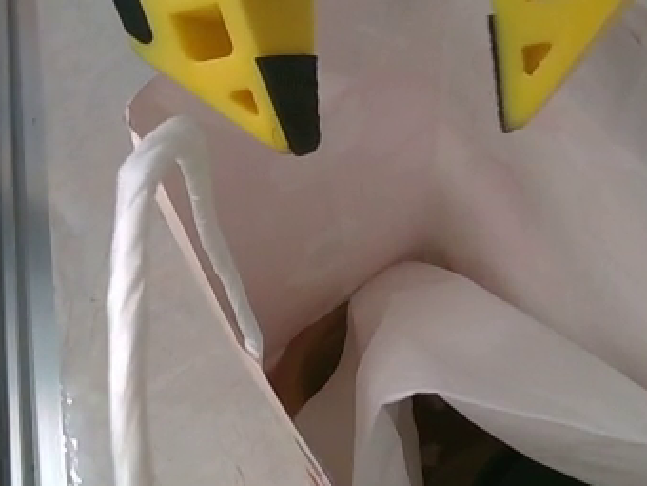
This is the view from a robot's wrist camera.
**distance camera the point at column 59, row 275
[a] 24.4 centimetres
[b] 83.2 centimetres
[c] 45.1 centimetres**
c

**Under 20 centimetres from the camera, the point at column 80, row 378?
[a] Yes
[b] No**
b

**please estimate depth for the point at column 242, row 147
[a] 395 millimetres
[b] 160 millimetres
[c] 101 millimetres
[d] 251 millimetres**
d

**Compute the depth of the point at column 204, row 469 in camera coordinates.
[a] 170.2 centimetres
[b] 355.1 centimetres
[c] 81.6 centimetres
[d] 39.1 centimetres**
d

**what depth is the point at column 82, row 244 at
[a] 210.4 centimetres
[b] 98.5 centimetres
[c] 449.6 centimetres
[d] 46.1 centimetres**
d

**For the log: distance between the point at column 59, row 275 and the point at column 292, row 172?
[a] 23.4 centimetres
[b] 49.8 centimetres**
a

